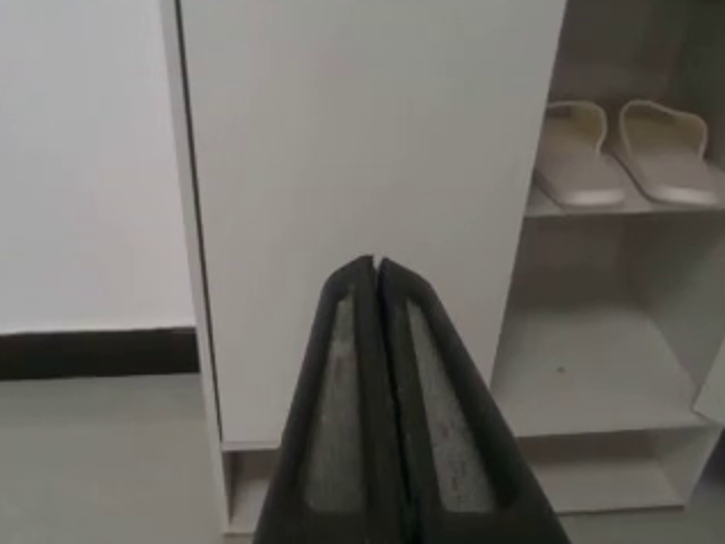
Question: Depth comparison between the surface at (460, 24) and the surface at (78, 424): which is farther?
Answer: the surface at (78, 424)

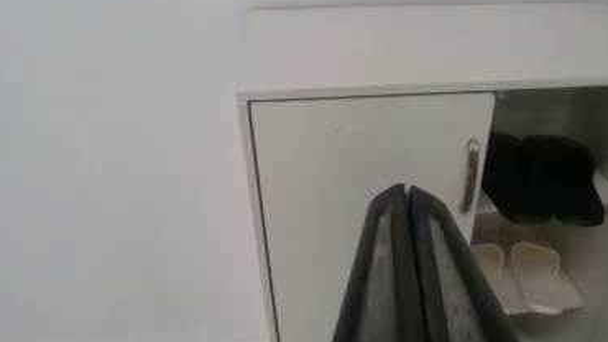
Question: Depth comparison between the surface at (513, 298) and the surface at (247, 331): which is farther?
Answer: the surface at (247, 331)

